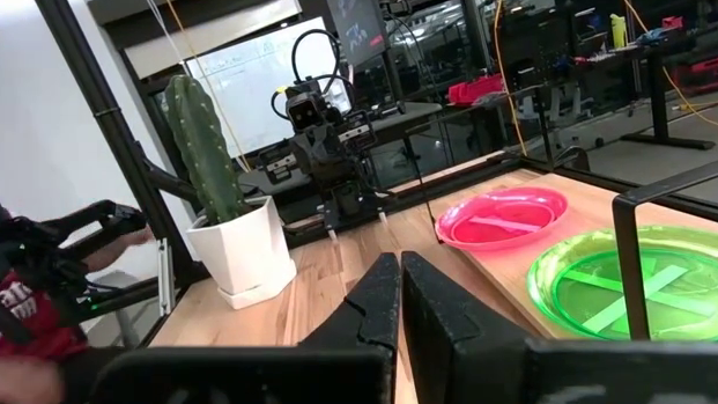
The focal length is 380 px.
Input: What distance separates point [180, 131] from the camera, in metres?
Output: 0.530
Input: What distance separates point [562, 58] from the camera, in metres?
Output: 2.191
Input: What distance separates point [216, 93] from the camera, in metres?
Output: 3.075
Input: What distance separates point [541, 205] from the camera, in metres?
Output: 0.464
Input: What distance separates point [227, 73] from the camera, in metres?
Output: 3.072
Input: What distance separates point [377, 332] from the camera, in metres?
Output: 0.062
